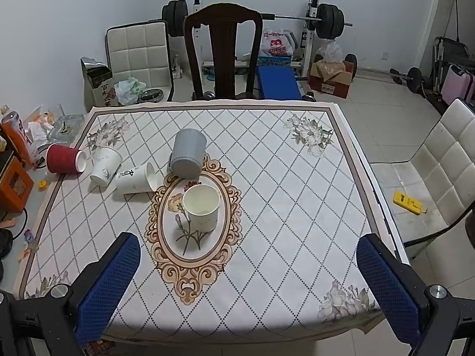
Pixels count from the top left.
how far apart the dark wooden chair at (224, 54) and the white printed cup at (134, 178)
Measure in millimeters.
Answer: 1018
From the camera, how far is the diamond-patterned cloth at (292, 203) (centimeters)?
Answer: 60.9
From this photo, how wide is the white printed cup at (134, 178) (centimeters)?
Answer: 6.2
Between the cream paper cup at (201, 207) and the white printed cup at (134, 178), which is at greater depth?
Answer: white printed cup
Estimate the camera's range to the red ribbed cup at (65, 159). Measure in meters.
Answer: 0.601
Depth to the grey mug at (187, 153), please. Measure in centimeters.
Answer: 60.9
